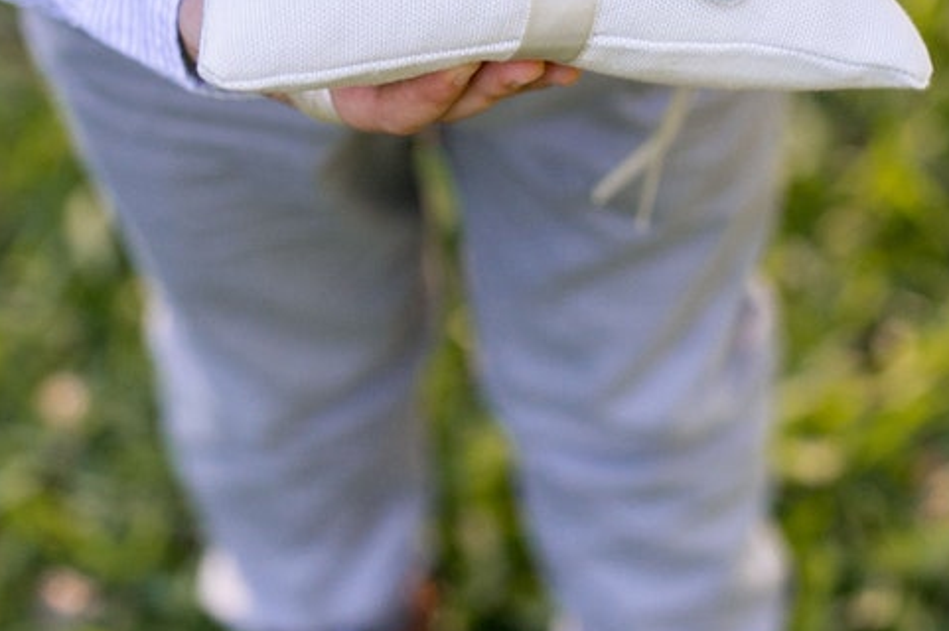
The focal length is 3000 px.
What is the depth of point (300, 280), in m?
0.975
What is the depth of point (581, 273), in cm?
95.3
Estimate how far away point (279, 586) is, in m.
1.129
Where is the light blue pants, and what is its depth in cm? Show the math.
Position in the image: (549, 357)
Endpoints: (28, 40), (782, 560)
Size in the image = sqrt((782 - 28)^2 + (560 - 40)^2) = 916 px
Actual size ≈ 30.7 cm
Distance from the camera = focal length * actual size / size in the image = 3000 * 30.7 / 916 = 100.5 cm
